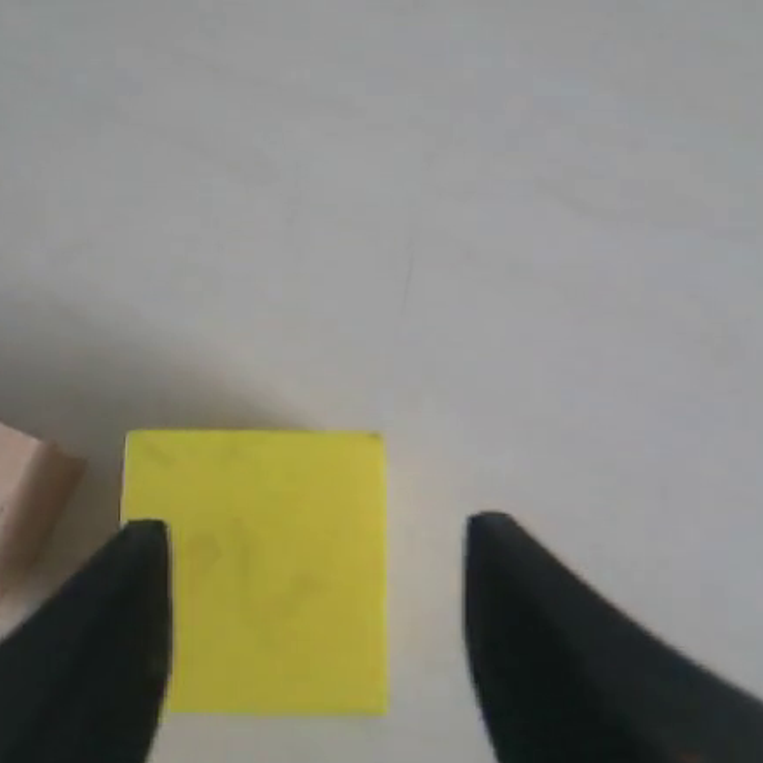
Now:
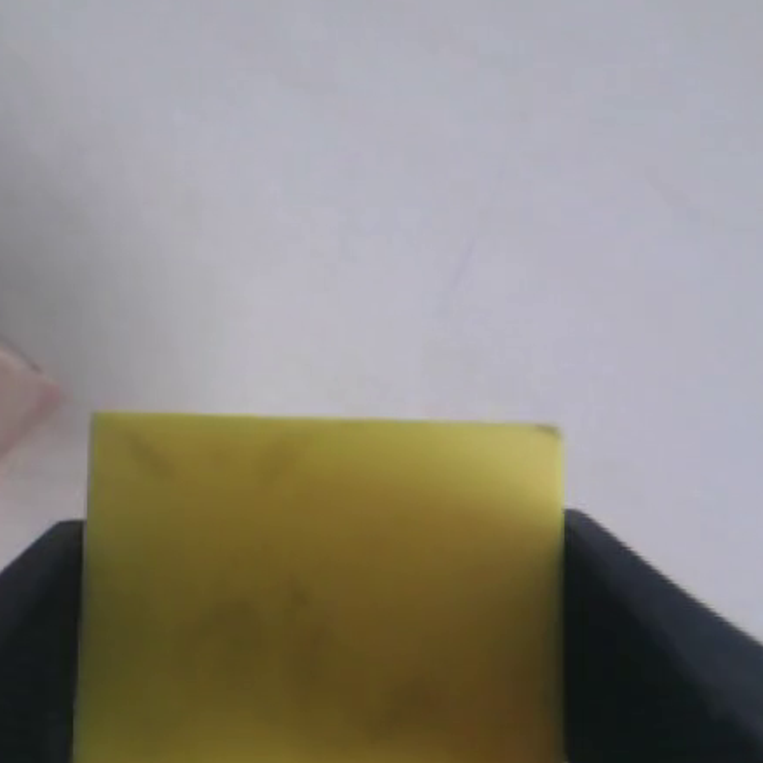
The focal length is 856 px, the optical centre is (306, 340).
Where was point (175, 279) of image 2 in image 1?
[170, 351]
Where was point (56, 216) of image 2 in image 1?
[62, 313]
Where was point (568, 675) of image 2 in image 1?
on the gripper
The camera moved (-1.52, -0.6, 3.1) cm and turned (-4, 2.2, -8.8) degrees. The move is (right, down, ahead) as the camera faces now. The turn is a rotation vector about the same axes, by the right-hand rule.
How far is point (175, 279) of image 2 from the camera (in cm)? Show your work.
Same point in image 1: (170, 351)
Lens distortion: small
With the camera's turn undone = (170, 351) rotated by (4, -2.2, 8.8) degrees = (140, 268)
Disparity in x = 140 − 175 = -35 px
Pixels from centre = 140 − 306 = -166 px
Depth = (focal length × move right − pixels from centre × move ahead) ÷ disparity = (856 × (-1.52) − (-166) × 3.1) ÷ (-35) = (-1301.12 − (-514.6)) ÷ (-35) = -786.52 ÷ (-35) = 22.5 cm
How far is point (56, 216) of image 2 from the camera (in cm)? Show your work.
Same point in image 1: (62, 313)
Lens distortion: small
With the camera's turn undone = (62, 313) rotated by (4, -2.2, 8.8) degrees = (36, 212)
Disparity in x = 36 − 56 = -20 px
Pixels from centre = 36 − 306 = -270 px
Depth = (focal length × move right − pixels from centre × move ahead) ÷ disparity = (856 × (-1.52) − (-270) × 3.1) ÷ (-20) = (-1301.12 − (-837)) ÷ (-20) = -464.12 ÷ (-20) = 23.2 cm
